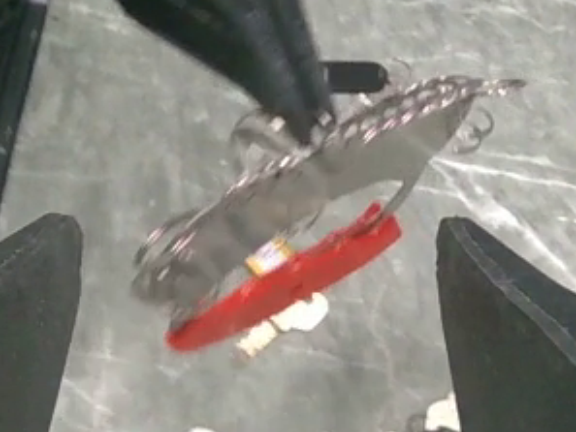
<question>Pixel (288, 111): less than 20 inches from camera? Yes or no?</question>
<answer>yes</answer>
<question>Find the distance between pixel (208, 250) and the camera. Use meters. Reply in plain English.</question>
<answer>Pixel (208, 250) is at a depth of 0.245 meters.</answer>
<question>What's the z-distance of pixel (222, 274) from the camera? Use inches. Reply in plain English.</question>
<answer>The z-distance from the camera to pixel (222, 274) is 9.8 inches.</answer>
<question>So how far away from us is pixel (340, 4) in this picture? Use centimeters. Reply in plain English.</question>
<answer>Looking through the camera, pixel (340, 4) is about 52.0 centimeters away.</answer>
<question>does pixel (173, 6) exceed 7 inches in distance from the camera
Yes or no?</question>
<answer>yes</answer>
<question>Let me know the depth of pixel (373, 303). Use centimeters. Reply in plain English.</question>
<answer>Pixel (373, 303) has a depth from the camera of 41.4 centimeters.</answer>
